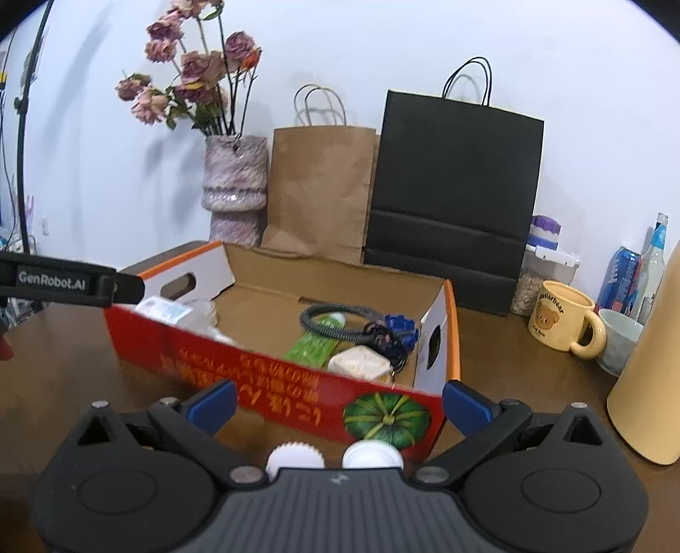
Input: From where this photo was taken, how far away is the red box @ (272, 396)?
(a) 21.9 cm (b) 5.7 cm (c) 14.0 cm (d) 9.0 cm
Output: (a)
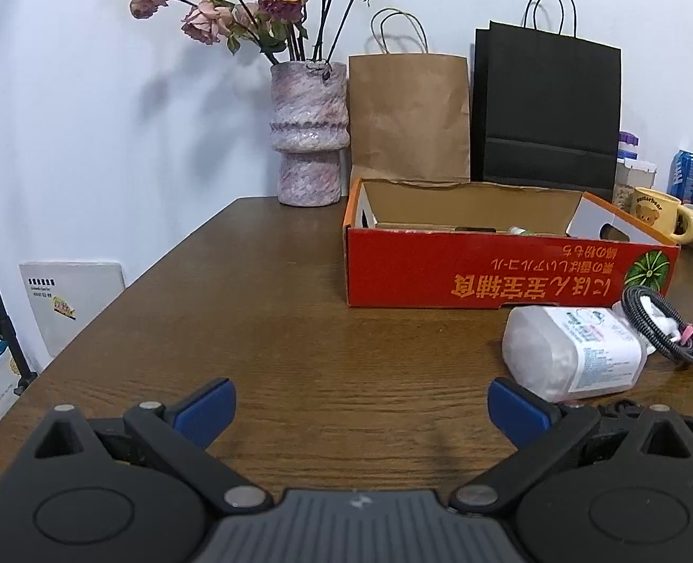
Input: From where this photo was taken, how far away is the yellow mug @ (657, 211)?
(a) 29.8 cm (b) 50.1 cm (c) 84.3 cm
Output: (b)
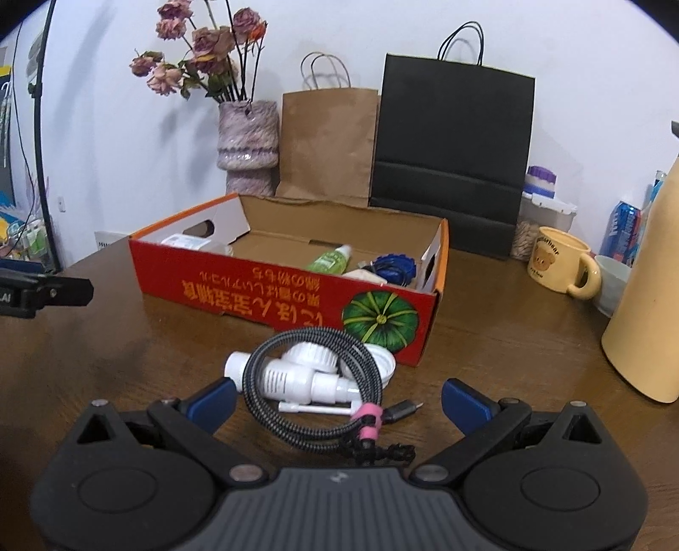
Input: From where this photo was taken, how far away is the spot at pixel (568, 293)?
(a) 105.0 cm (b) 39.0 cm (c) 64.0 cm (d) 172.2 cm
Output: (b)
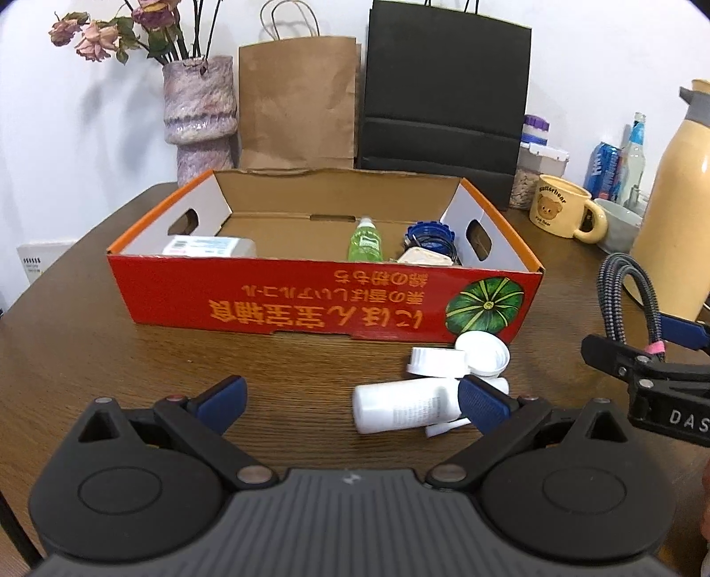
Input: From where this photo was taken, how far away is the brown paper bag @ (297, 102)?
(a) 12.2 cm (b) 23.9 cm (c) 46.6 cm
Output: (c)
